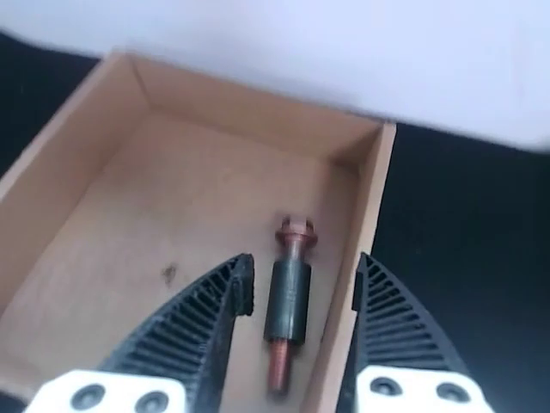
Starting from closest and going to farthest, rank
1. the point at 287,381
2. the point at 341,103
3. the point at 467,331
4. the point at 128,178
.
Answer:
1. the point at 287,381
2. the point at 467,331
3. the point at 128,178
4. the point at 341,103

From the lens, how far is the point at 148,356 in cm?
8.6

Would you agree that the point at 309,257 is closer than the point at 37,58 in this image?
Yes

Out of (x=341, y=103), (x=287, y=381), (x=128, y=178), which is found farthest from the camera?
(x=341, y=103)

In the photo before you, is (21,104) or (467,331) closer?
(467,331)

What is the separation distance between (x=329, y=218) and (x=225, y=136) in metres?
0.079

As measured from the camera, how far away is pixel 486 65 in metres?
0.201

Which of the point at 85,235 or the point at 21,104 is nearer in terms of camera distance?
the point at 85,235

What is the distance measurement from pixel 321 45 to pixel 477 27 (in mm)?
77

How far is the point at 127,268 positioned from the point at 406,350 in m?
0.142

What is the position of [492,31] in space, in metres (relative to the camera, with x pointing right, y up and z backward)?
(0.099, 0.084, -0.185)

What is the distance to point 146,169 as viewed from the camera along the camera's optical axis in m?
0.213

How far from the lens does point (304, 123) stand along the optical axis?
0.672 feet

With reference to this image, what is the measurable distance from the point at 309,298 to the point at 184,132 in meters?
0.120

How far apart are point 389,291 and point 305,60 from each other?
16.1cm

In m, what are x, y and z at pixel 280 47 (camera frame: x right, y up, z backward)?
(-0.002, 0.090, -0.221)

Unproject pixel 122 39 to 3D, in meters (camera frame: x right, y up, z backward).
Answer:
(-0.101, 0.105, -0.243)

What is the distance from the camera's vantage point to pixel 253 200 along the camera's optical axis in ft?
0.671

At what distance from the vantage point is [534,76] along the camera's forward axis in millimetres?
200

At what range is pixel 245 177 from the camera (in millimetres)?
211

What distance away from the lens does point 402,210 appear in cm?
20.9

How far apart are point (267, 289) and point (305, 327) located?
26 millimetres

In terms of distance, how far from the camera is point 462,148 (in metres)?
0.230
